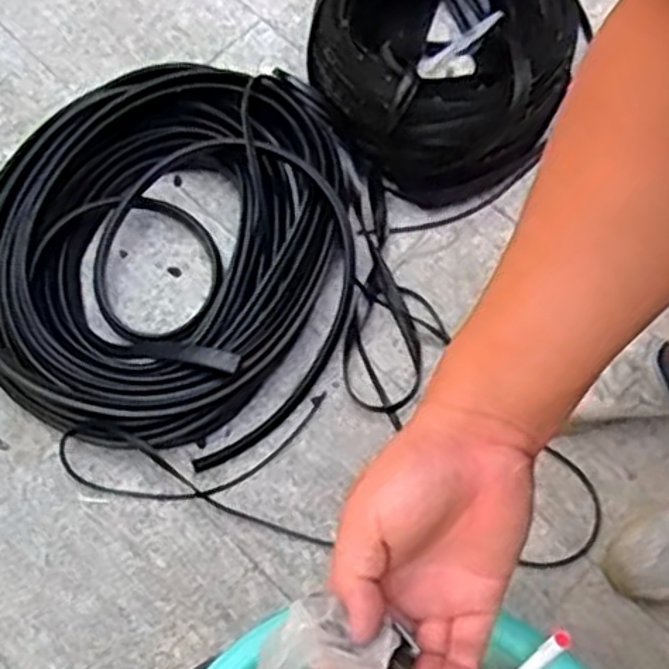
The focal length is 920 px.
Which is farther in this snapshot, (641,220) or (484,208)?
(484,208)

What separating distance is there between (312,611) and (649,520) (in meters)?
0.806

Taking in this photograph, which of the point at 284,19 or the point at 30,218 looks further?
the point at 284,19

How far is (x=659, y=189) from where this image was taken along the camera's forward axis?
0.433m

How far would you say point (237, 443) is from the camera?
1205 mm

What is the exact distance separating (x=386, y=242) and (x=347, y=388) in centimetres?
22.4

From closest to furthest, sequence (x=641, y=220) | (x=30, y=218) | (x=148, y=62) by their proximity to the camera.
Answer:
(x=641, y=220), (x=30, y=218), (x=148, y=62)

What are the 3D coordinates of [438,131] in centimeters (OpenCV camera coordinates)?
(14.2, -27.9, 128.0)

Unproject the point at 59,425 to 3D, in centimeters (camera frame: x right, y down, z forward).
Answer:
(-35.9, 11.9, 118.3)

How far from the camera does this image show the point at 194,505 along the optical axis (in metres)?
1.179

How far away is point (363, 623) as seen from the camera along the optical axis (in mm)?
480

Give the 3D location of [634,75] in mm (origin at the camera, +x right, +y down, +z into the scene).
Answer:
(139, -120, 436)

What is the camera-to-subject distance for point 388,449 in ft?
1.625

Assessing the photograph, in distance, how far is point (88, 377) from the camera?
116.1 cm

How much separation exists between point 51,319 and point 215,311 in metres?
0.245

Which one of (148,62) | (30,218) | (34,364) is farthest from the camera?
(148,62)

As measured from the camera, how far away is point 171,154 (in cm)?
132.4

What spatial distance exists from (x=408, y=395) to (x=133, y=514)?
0.388m

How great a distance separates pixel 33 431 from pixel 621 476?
2.526 ft

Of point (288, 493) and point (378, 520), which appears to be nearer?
point (378, 520)

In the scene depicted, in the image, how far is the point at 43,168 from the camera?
133.1cm

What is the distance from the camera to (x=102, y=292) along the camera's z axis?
4.212ft

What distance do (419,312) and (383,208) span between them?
0.160 m
